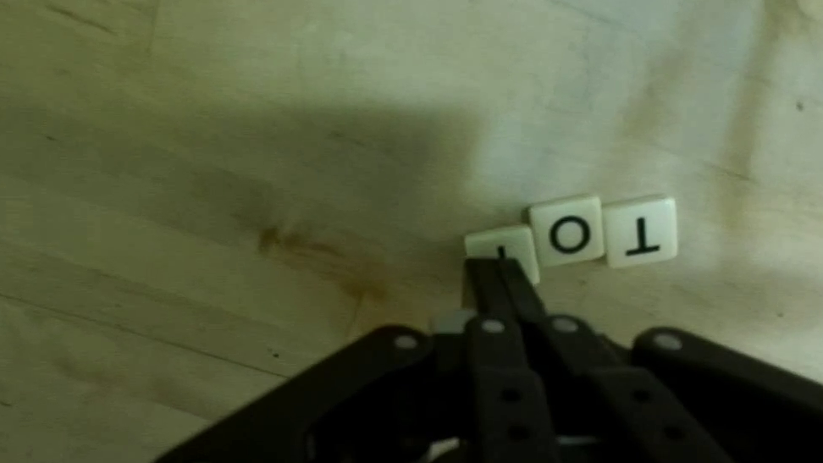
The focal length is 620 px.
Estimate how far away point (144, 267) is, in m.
0.189
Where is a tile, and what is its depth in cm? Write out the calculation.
Pixel: (640, 219)
Opposite edges: (605, 235), (676, 226)
Apparent size = √((676 − 605)² + (235 − 226)²) = 72 px
Physical size ≈ 1.9 cm
Depth = focal length × physical size / apparent size = 620 × 1.9 / 72 = 16.4 cm
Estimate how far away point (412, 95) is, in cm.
15.9
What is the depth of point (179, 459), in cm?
8.9
